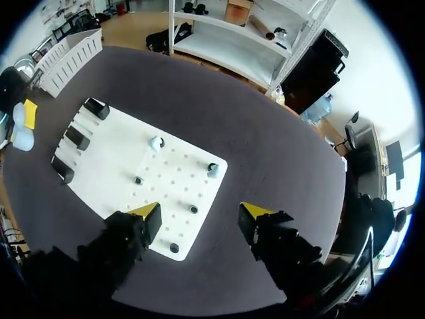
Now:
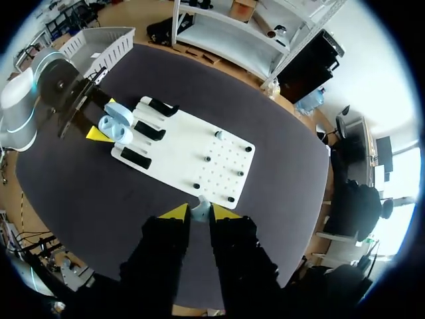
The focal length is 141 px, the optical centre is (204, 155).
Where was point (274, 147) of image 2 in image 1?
[264, 163]
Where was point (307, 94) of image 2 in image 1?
[314, 102]
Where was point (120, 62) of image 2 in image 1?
[87, 64]
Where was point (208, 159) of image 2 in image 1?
[139, 180]
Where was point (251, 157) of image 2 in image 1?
[218, 180]
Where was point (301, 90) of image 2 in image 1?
[307, 99]
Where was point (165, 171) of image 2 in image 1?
[89, 191]
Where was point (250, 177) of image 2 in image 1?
[215, 213]
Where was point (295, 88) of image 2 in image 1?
[301, 97]
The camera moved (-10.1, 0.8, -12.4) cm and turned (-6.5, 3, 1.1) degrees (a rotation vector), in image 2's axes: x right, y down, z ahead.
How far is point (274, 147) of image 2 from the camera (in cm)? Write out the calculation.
In image 1: (264, 163)
Lens distortion: too large to triangulate
Depth by eye ≈ 34.8 cm
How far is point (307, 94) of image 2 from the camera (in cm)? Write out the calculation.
In image 1: (314, 102)
Lens distortion: too large to triangulate
Depth by eye ≈ 114.7 cm
